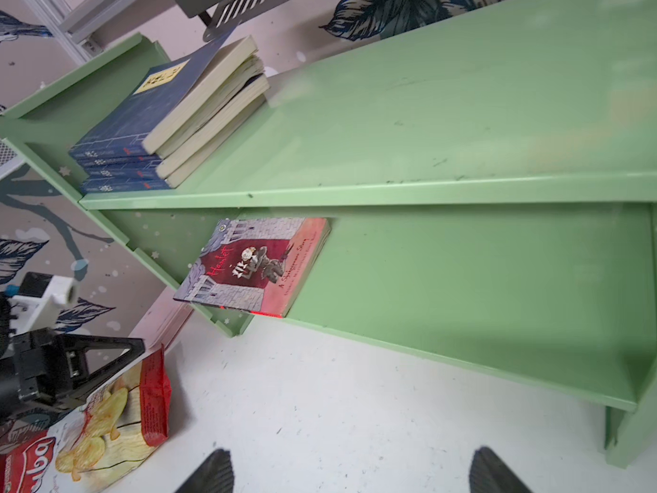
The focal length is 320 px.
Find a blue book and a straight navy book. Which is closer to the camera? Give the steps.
Blue book: pixel (95, 184), depth ≈ 32.2 cm
Straight navy book: pixel (114, 139), depth ≈ 26.1 cm
Compare the depths: 26.1 < 32.2
Closer to the camera: straight navy book
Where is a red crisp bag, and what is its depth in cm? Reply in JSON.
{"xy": [57, 469], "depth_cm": 42.5}
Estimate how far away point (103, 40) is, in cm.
58.5
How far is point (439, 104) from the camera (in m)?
0.169
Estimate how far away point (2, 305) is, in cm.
34.3
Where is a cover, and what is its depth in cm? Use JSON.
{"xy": [247, 274], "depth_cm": 39.5}
